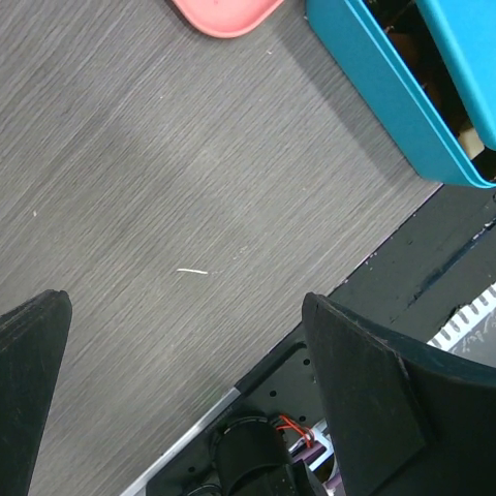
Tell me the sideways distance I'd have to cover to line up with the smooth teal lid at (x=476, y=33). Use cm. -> Close to 16.7 cm right.
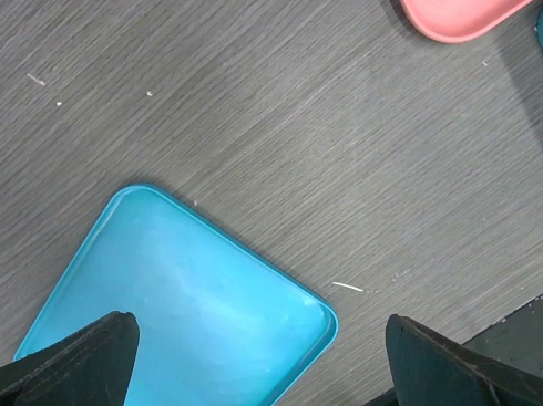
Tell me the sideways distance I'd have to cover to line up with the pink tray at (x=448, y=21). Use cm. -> Close to 11.1 cm right.
